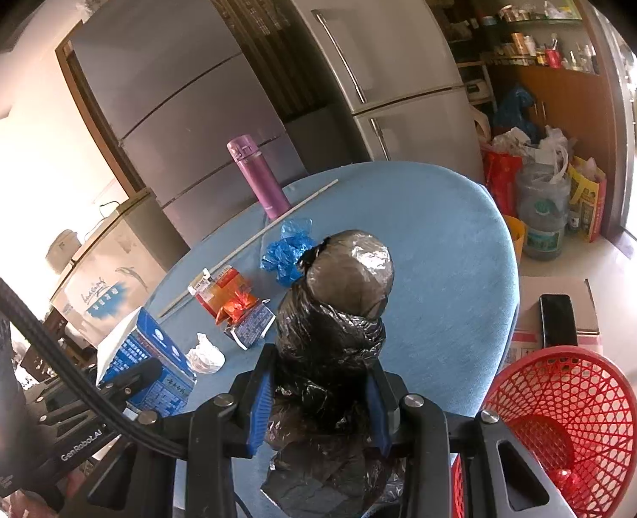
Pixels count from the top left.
> At which pixel can you see a blue counter, and how far away, in millimeters? Answer in JSON.
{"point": [438, 280], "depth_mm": 278}
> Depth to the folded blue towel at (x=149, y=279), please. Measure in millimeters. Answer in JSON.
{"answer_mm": null}
> Based on this photo, what's the distance between pixel (x=111, y=324) and pixel (x=100, y=266)? Measure in millimeters. Answer in JSON.
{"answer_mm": 426}
> Pixel (x=487, y=97) — depth? Measure in millimeters. Answer in JSON.
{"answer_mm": 1050}
